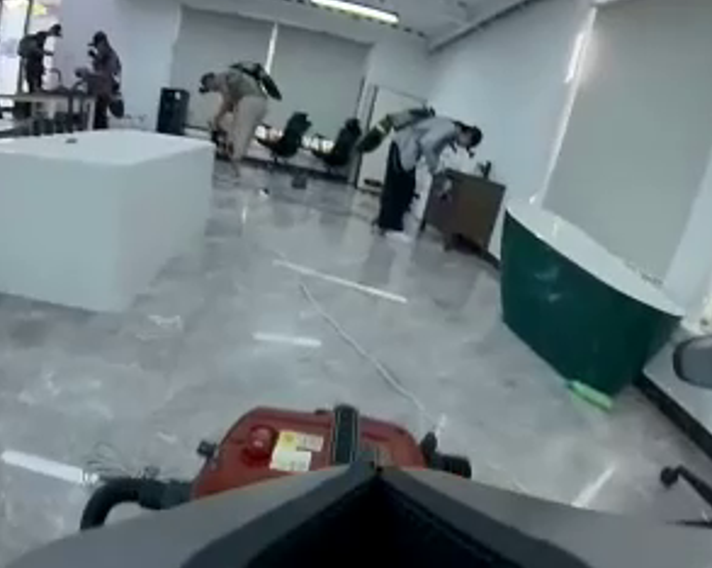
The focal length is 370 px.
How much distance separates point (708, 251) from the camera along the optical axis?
1447mm

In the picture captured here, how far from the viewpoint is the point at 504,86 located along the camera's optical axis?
3.630m

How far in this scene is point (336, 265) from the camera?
2354 millimetres

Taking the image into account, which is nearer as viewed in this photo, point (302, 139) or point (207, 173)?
point (207, 173)

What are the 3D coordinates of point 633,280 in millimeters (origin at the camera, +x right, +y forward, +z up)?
(1509, 1704, 25)

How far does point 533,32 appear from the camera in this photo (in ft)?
10.266

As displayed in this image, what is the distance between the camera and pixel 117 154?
128.7 cm

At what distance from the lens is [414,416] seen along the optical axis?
1.159m

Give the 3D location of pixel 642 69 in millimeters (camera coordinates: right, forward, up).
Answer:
(2026, 1976, 1552)

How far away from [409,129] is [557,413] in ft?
8.253

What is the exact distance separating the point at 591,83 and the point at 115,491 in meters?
3.623

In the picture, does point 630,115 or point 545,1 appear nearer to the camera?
point 630,115

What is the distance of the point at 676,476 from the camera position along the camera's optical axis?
3.228 ft

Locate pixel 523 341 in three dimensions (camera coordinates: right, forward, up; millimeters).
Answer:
(942, 1929, -321)

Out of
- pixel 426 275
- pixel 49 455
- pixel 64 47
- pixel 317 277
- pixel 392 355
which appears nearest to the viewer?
pixel 49 455

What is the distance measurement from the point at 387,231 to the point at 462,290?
1.325 metres

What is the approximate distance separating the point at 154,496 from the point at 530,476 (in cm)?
102.8

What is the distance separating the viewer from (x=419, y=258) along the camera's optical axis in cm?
299.5

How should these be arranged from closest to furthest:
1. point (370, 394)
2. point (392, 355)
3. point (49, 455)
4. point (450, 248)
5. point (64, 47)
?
point (49, 455), point (370, 394), point (392, 355), point (450, 248), point (64, 47)

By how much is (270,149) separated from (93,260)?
17.633 ft

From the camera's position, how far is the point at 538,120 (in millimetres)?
3073

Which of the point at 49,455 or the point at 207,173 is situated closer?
the point at 49,455

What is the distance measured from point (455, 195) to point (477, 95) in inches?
69.84
